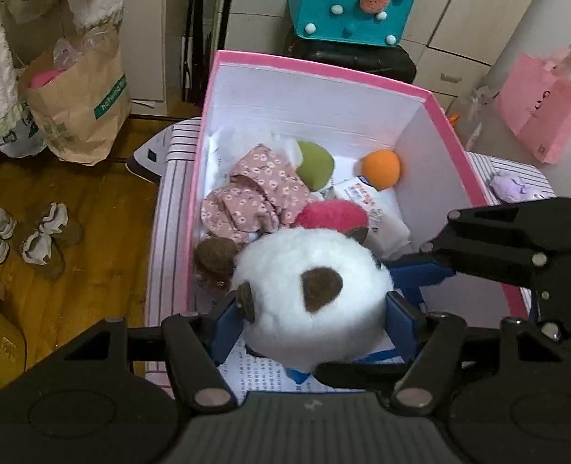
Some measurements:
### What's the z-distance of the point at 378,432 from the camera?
0.05 meters

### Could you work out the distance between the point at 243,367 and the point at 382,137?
0.26 meters

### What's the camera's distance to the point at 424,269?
0.17 meters

